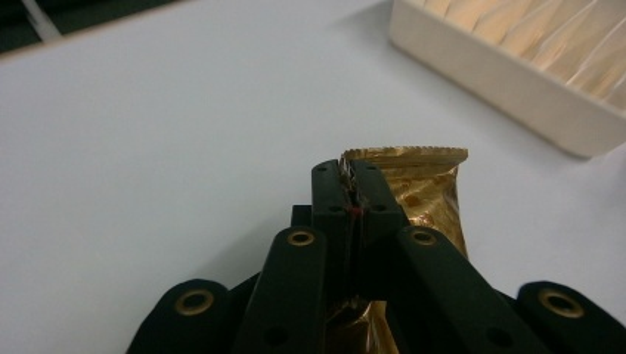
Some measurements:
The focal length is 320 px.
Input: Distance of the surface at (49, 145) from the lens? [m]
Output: 0.214
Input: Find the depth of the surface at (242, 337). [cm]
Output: 4.8
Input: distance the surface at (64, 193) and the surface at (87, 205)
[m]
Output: 0.018
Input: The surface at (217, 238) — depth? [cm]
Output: 18.8
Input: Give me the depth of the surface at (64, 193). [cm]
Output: 19.5
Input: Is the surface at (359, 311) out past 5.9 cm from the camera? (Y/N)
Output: Y
